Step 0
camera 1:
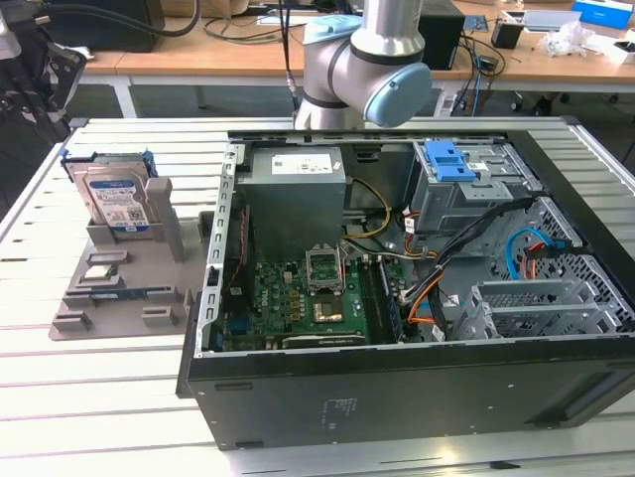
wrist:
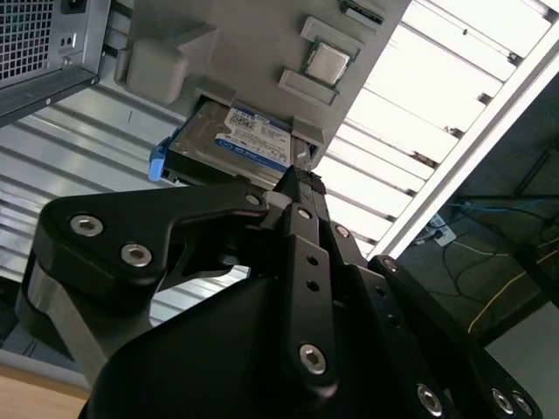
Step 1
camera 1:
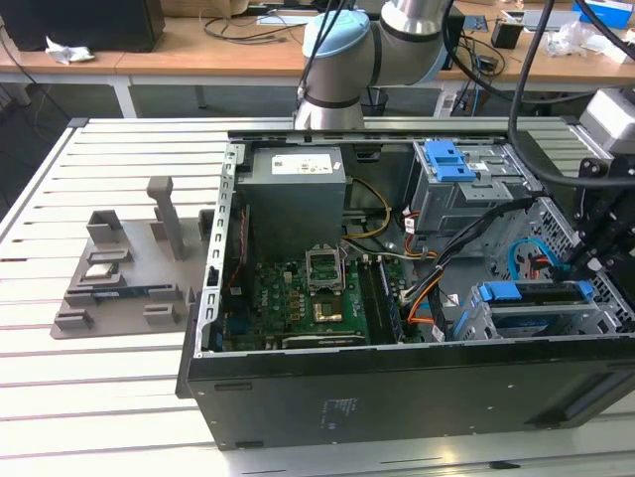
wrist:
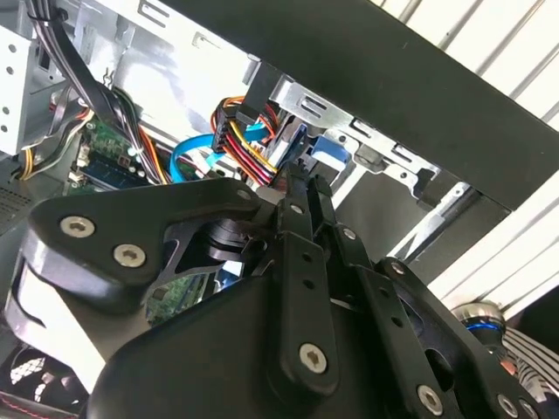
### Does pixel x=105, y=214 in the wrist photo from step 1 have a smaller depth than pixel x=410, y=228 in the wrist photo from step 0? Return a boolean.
true

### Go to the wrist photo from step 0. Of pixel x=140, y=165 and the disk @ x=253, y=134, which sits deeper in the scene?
pixel x=140, y=165

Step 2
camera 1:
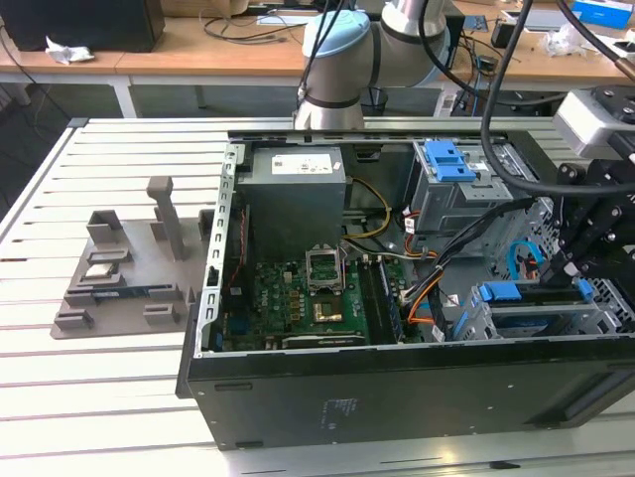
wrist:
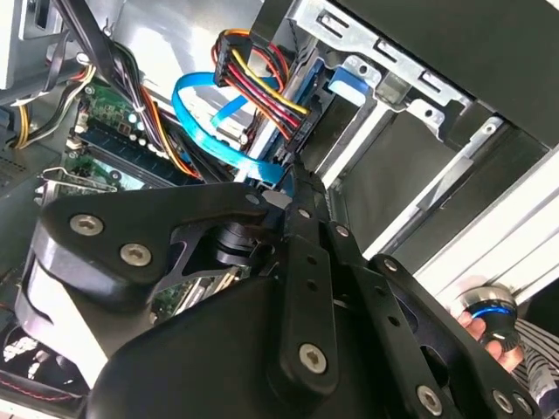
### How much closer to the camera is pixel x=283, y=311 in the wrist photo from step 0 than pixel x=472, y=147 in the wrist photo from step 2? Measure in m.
0.076m

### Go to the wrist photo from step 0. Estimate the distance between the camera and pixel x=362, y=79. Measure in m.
approx. 0.327m

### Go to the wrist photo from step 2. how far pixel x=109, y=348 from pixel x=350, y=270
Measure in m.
approx. 0.066m

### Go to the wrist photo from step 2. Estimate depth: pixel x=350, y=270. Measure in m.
approx. 0.103m

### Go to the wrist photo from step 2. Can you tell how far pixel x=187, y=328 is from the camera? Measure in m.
approx. 0.068m

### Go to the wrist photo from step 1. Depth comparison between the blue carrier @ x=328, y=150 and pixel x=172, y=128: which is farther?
pixel x=172, y=128

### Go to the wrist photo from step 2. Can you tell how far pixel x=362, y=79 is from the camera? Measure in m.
approx. 0.149m

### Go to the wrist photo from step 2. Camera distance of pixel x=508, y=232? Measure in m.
approx. 0.370m

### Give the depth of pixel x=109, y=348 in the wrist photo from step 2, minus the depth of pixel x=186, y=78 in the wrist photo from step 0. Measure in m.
-0.267m

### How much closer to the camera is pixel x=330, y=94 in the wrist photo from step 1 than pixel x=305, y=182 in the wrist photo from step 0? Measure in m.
0.026m

